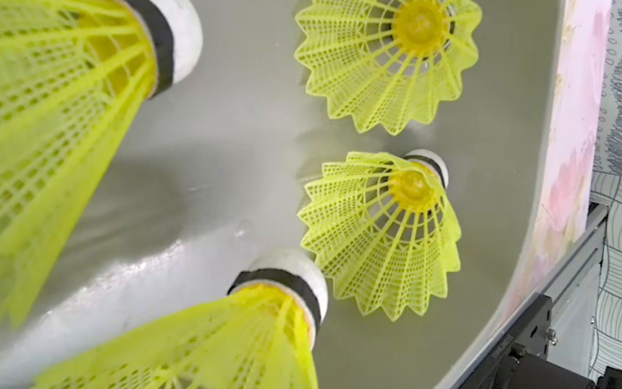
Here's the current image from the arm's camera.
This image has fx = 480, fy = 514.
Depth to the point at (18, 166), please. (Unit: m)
Estimated at 0.074m.
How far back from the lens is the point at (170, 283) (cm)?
It's roughly 16.0cm from the lens.
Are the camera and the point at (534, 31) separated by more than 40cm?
No.
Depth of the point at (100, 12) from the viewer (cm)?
About 9.9cm.
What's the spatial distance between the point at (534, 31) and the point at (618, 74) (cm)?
About 43.6cm, straight-line.
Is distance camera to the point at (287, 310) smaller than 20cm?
Yes.
